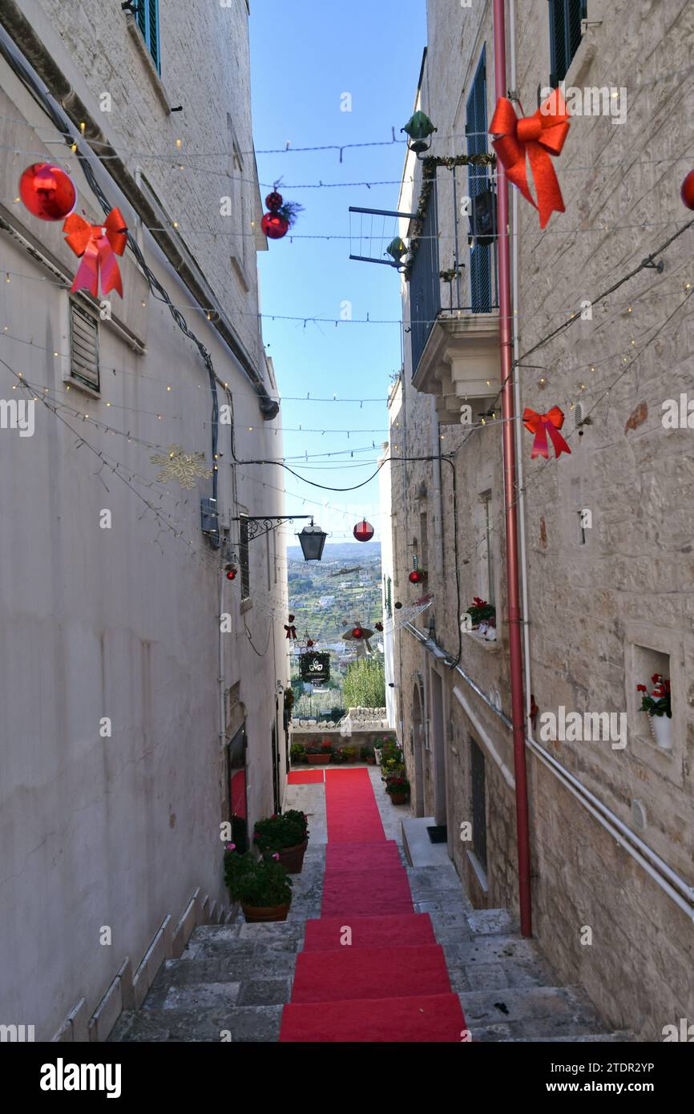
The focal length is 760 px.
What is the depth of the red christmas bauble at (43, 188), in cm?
342.0
